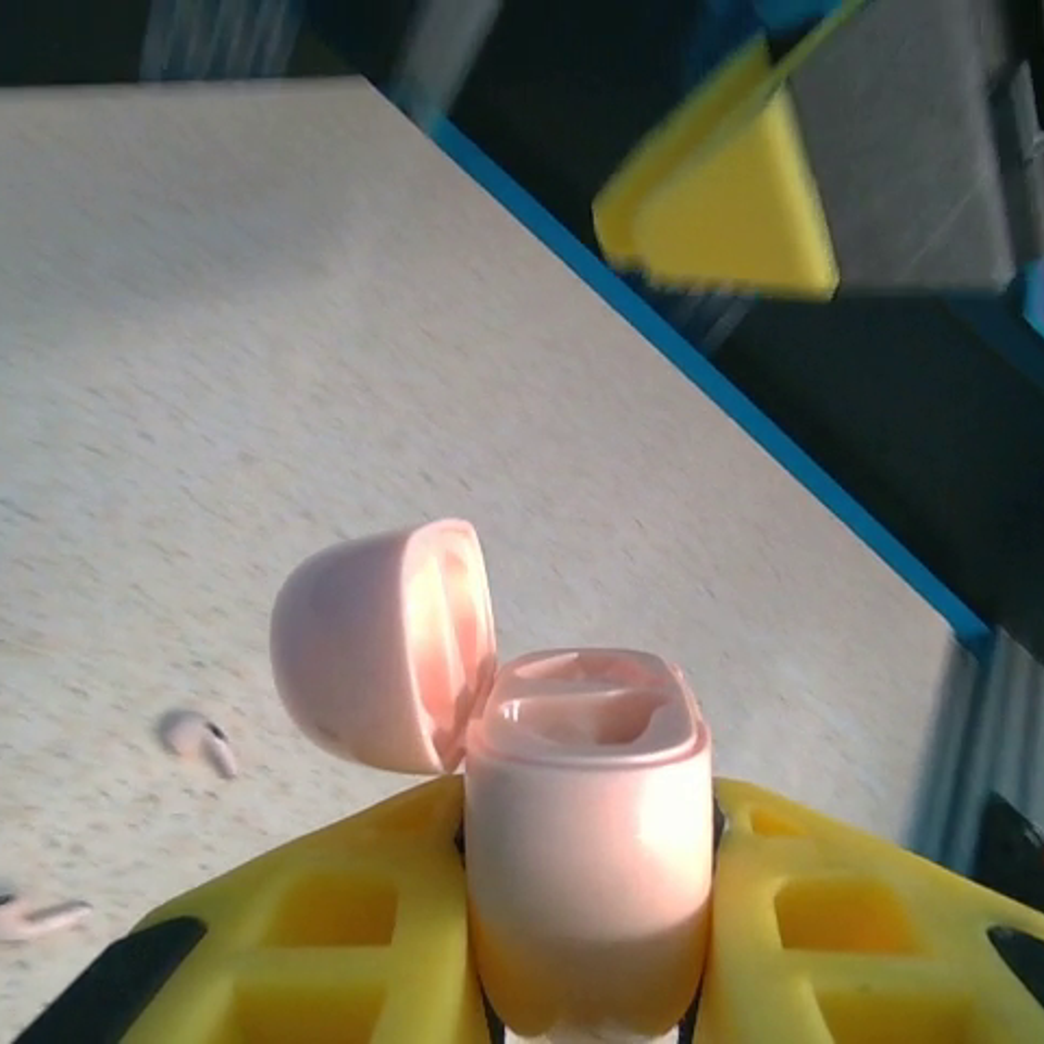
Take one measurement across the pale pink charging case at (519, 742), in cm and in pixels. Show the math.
True size ≈ 4.9 cm
Edges: (377, 538), (694, 993)
Size in pixels = √((694 − 377)² + (993 − 538)²) = 555 px
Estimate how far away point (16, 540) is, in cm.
34.4
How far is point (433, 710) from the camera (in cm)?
8.0
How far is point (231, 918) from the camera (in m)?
0.067
